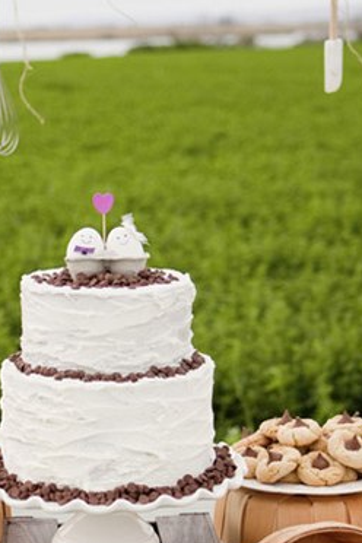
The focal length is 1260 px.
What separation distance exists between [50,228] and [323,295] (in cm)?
202

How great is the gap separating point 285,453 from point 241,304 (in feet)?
16.0

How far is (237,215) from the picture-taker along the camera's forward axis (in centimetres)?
908

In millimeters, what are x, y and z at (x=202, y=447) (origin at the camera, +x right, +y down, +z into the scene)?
(47, 391, 2825)

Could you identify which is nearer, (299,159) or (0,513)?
(0,513)

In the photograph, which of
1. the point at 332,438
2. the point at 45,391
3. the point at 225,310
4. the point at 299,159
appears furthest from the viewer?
the point at 299,159

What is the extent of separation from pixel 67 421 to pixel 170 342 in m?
0.29

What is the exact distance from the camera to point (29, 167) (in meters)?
9.56

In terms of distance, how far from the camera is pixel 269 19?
377 inches

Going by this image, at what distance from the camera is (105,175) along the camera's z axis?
9.54 m

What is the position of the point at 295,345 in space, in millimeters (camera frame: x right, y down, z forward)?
(666, 430, 7446)

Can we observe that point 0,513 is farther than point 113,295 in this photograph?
Yes

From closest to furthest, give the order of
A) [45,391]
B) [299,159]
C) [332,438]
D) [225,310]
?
[45,391] < [332,438] < [225,310] < [299,159]

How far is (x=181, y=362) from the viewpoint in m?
2.85

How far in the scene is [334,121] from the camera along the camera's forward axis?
1025 centimetres

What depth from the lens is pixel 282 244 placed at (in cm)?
868

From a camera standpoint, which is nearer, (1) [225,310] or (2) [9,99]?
(2) [9,99]

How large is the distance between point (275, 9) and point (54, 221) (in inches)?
91.0

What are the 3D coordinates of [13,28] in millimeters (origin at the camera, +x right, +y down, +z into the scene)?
(-1299, -1892, 9768)

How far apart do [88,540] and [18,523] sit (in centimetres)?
30

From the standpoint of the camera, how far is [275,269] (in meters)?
8.59

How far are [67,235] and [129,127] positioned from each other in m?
1.61

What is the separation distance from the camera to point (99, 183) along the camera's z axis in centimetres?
955
